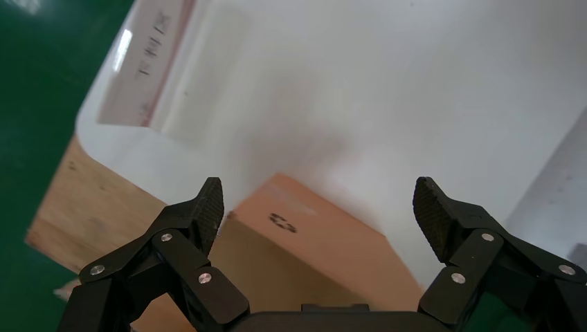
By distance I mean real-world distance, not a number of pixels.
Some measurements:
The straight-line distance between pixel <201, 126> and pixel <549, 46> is 0.48 m.
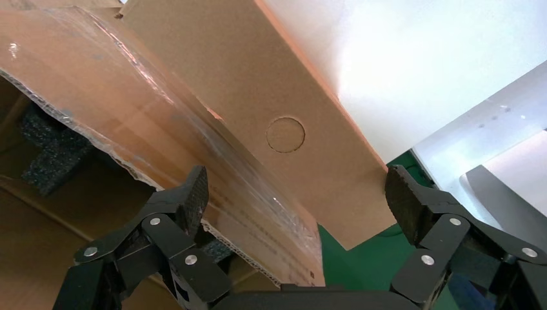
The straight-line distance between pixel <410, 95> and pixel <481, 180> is 0.53 m.
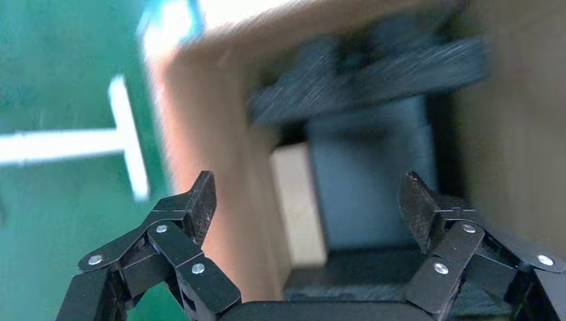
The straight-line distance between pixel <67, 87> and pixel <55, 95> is 0.03 m.
